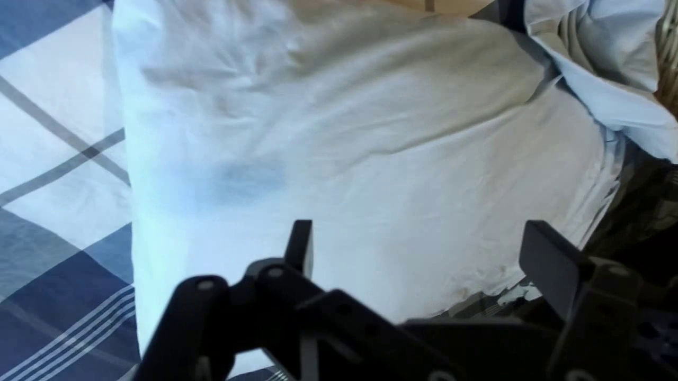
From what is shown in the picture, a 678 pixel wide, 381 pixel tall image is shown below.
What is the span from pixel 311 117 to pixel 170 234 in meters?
0.130

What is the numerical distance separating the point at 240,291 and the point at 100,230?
0.292 metres

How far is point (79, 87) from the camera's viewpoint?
0.833ft

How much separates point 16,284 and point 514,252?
0.508 meters

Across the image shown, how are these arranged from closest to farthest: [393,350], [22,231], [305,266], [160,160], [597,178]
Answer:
1. [393,350]
2. [305,266]
3. [160,160]
4. [22,231]
5. [597,178]

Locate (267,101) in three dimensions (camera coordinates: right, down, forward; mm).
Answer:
(-48, -60, 255)

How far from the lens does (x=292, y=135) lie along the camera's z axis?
0.881 feet

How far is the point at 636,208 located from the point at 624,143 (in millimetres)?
560

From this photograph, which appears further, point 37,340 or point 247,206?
point 37,340

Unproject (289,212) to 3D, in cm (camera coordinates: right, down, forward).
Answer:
(-3.8, 1.5, 28.9)

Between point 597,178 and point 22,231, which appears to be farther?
point 597,178

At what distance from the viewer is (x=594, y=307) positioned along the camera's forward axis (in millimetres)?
92

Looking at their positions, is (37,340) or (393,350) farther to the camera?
(37,340)

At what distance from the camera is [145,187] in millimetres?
265

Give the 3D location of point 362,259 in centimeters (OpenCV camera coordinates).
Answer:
(1.9, 5.9, 34.2)

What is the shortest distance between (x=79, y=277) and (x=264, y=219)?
0.671ft

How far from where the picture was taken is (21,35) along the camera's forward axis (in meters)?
0.221

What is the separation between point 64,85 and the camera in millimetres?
249

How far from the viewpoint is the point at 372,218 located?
0.322 metres

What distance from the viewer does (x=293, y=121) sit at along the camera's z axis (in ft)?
0.873

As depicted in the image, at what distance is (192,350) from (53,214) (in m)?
0.301

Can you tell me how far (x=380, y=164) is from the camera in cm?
30.5

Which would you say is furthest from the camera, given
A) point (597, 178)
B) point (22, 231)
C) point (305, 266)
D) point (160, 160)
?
point (597, 178)
